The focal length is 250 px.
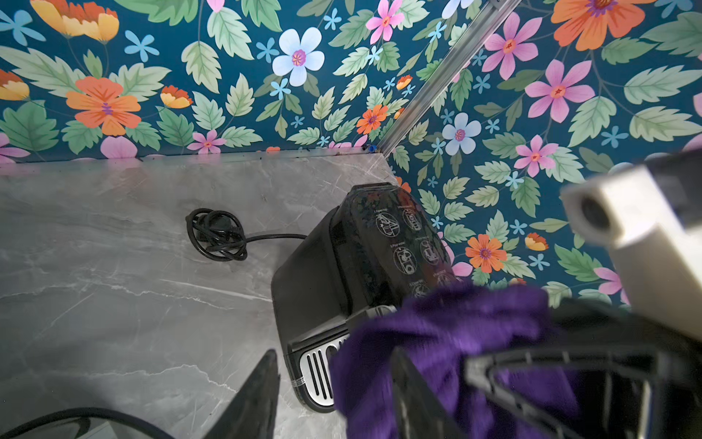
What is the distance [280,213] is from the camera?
1.496ft

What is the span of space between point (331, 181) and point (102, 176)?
0.380m

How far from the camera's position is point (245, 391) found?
0.235 feet

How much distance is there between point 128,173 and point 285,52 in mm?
292

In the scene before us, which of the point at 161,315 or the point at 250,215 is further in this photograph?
the point at 250,215

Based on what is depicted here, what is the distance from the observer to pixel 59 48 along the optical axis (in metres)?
0.259

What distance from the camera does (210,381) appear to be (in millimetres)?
300

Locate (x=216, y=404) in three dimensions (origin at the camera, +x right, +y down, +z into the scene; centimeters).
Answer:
(-14.6, 20.5, 29.3)

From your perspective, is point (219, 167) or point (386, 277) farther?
point (219, 167)

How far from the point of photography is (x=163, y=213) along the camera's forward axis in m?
0.365

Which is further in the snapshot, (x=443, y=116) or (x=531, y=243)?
(x=443, y=116)

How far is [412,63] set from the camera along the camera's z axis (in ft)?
1.649

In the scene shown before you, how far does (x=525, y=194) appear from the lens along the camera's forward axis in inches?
19.82

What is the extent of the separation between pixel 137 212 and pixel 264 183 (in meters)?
0.196

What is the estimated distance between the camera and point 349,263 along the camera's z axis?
227 millimetres

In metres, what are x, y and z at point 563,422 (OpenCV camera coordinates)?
(0.106, 0.089, 0.116)

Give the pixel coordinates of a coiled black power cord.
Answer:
[216,236]

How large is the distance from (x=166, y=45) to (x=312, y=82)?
0.703 feet

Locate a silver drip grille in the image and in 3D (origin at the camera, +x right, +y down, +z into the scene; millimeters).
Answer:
[317, 375], at (-29, 198, 338)
